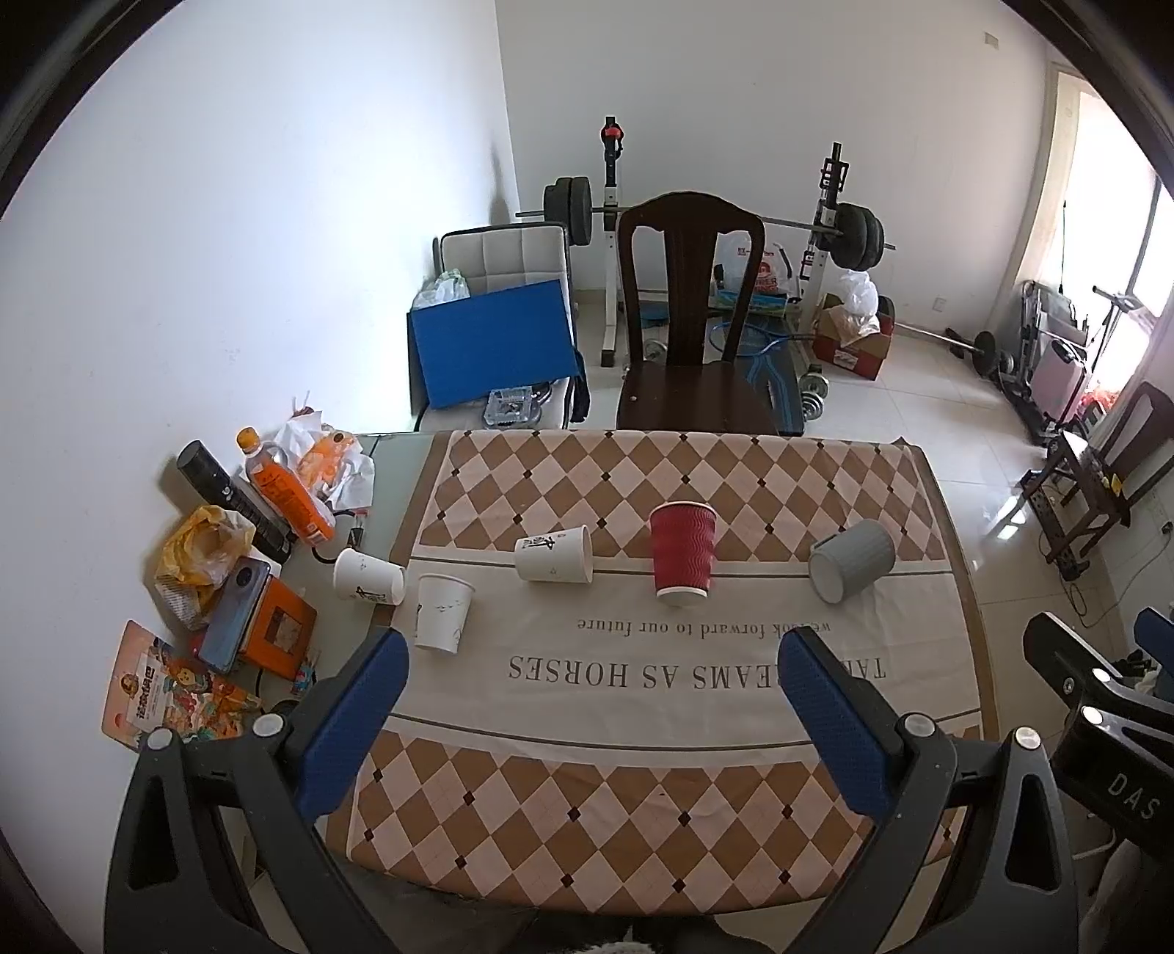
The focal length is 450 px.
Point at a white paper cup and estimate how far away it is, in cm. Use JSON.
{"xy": [555, 555], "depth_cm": 54.7}
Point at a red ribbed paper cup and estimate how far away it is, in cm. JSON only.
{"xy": [684, 552], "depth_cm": 53.0}
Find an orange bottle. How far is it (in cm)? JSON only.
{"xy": [283, 489], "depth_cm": 52.8}
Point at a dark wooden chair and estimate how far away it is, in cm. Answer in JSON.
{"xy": [690, 331], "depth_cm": 129.3}
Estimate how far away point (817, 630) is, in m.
0.523
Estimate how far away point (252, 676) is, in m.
0.503
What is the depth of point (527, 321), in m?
1.200
